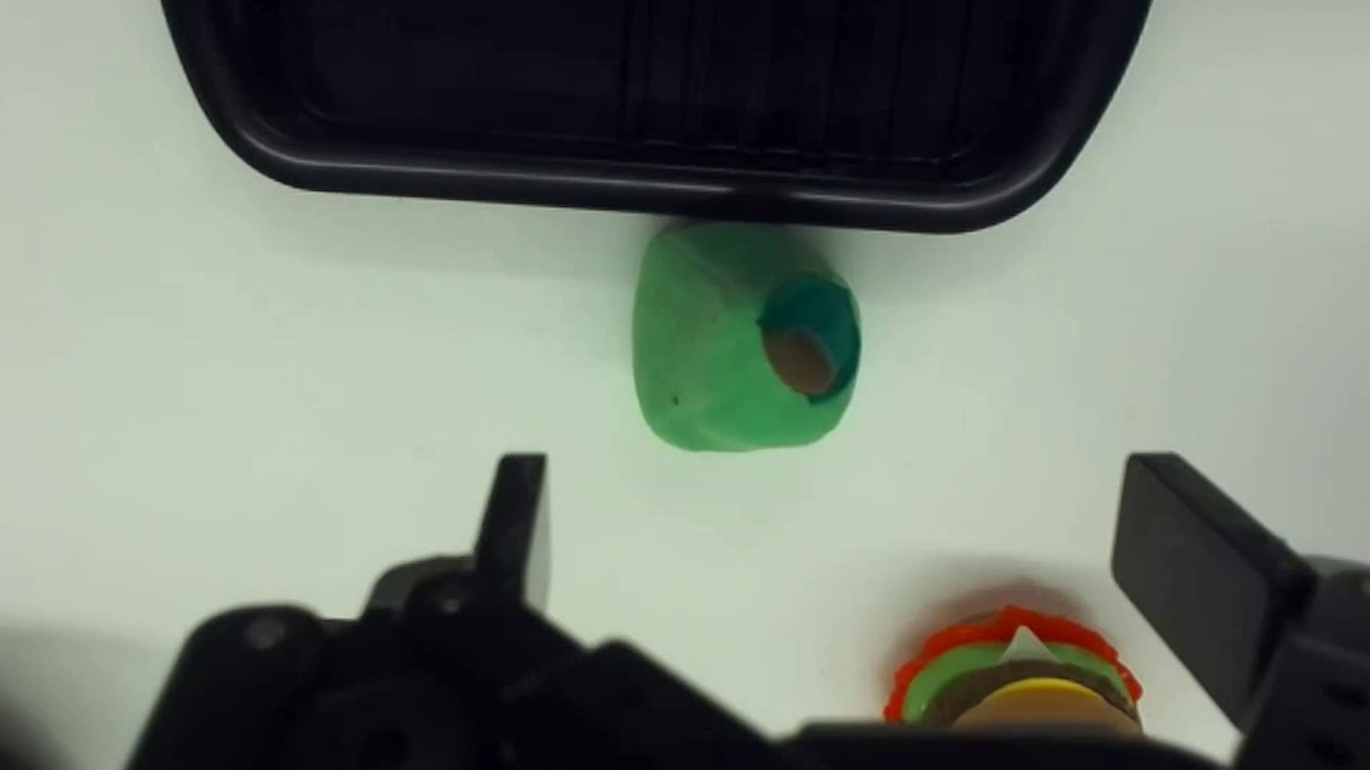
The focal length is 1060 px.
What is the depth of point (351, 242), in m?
0.325
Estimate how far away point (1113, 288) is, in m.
0.307
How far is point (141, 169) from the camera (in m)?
0.325
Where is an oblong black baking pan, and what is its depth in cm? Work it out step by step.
Location: (718, 25)
Endpoints: (171, 32), (1137, 32)
Apparent size = 1137 - 171 = 966 px
Physical size ≈ 25.2 cm
Depth = focal length * physical size / apparent size = 1060 * 25.2 / 966 = 27.7 cm
